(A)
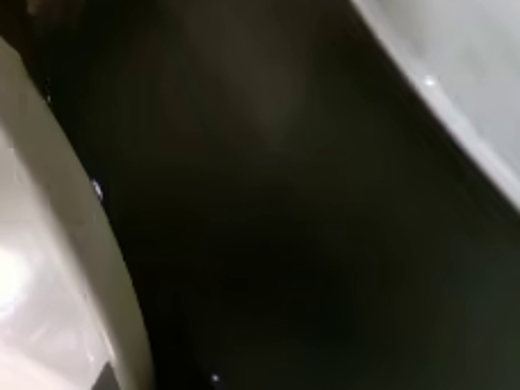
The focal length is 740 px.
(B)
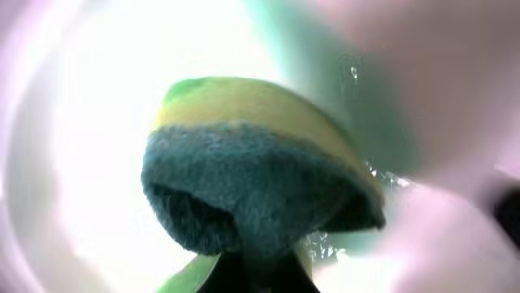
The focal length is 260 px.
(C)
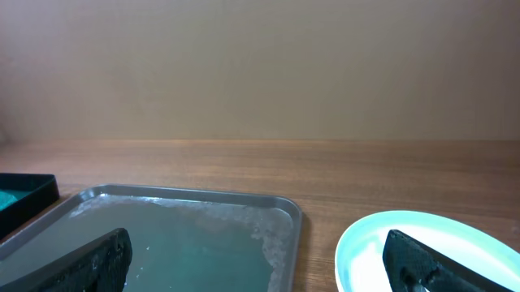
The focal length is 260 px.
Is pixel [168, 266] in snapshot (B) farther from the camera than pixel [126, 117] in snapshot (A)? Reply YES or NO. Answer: YES
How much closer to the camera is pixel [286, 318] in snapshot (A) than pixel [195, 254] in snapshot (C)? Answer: 0.241 m
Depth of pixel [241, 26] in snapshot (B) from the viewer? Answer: 0.067 m
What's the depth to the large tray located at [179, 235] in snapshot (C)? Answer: 0.368 m
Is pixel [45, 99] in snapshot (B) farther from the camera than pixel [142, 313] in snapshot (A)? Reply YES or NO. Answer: NO
